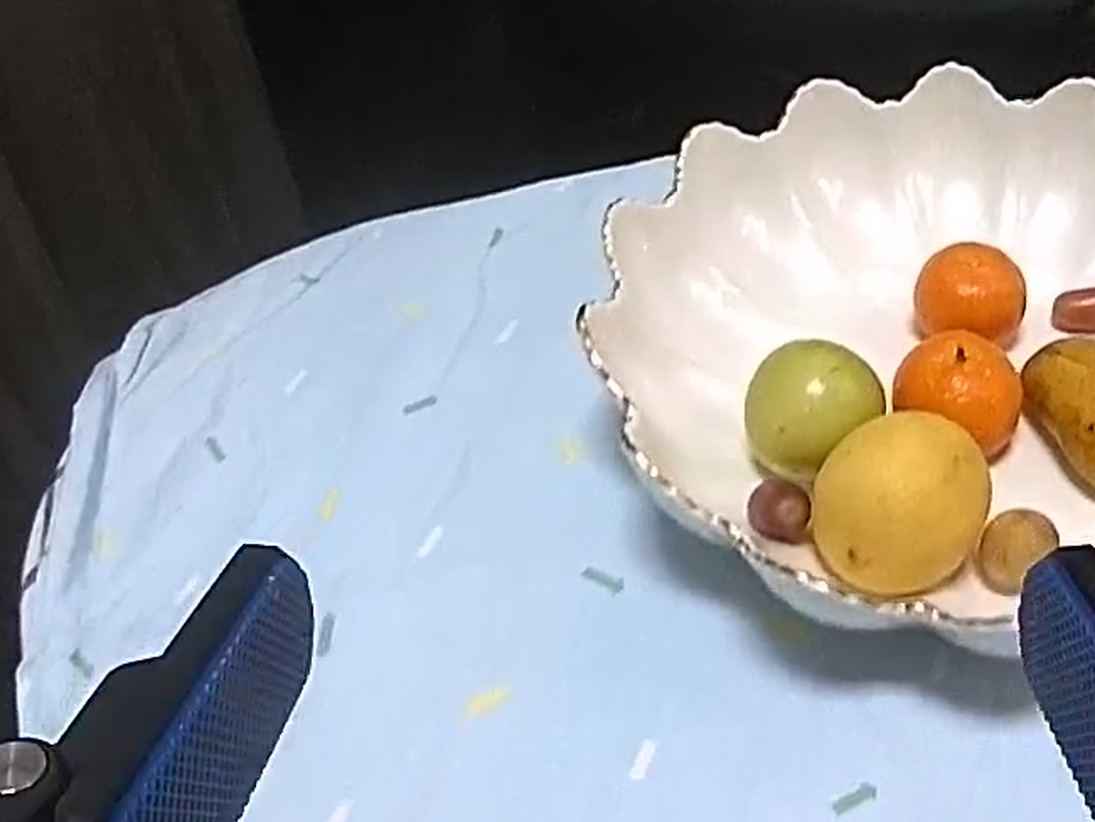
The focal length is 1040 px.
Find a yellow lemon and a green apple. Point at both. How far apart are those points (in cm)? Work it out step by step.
Yellow lemon: pixel (902, 504), depth ~ 28.8 cm
Green apple: pixel (814, 411), depth ~ 33.3 cm
Difference in the image plane ~ 2.9 cm
Depth difference = 33.3 - 28.8 = 4.5 cm
Distance = sqrt(difference in the image plane**2 + depth difference**2) = sqrt(2.9**2 + 4.5**2) = 5.4 cm
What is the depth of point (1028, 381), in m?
0.359
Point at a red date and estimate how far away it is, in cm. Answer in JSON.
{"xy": [1087, 310], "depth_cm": 39.2}
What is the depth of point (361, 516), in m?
0.370
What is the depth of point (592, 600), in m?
0.336
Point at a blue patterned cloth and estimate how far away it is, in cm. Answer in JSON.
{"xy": [595, 821], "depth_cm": 27.2}
